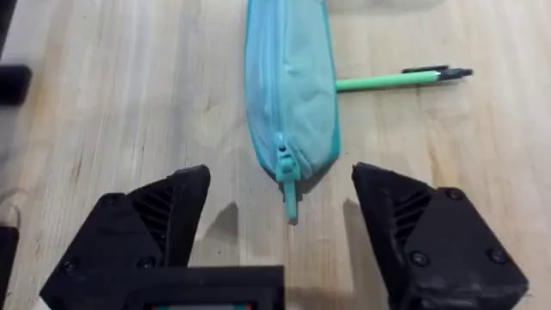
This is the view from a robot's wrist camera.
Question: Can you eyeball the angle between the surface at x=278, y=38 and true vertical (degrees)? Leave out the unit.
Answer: 77

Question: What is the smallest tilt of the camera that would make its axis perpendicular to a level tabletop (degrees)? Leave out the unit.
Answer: 16

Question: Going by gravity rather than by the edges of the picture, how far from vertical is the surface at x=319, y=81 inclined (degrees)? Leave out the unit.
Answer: 39

